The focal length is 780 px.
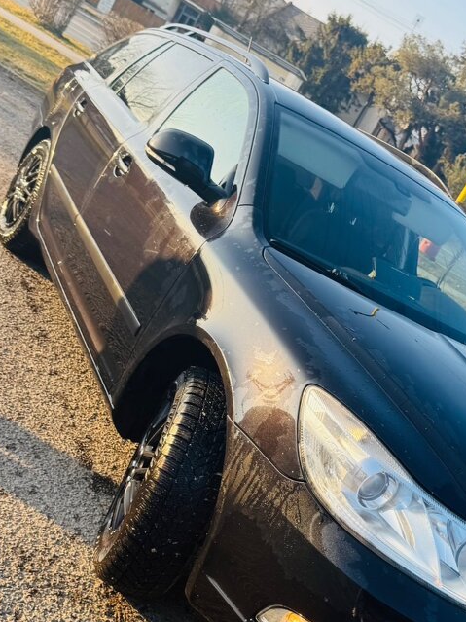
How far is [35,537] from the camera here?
103 inches

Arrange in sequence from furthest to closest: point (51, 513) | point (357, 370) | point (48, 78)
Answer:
point (48, 78) → point (51, 513) → point (357, 370)

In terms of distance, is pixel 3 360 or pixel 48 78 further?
pixel 48 78

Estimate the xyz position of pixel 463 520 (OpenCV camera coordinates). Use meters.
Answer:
(0.59, 0.54, 1.95)

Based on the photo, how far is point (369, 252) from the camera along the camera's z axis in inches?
124

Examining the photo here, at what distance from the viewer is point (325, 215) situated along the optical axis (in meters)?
3.14

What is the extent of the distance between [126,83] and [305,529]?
3.26 metres

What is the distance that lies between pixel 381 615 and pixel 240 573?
419mm

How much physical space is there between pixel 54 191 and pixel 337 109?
4567 cm

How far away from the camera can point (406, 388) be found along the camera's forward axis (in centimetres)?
228

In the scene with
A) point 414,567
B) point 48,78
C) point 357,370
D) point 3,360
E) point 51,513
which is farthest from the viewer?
point 48,78

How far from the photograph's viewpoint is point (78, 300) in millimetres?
3725

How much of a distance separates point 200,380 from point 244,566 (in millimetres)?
634

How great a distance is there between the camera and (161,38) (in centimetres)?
473

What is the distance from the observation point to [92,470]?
319 centimetres

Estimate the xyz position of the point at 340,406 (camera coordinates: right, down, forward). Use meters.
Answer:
(0.29, 0.26, 2.08)

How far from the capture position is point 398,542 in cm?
189

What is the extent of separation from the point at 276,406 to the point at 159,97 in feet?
7.74

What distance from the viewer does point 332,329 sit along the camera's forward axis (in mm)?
2388

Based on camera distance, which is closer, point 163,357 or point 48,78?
point 163,357

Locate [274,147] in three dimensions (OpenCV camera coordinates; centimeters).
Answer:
(17, -67, 320)

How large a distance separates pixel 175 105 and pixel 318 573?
8.41 feet

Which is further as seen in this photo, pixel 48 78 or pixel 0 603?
pixel 48 78
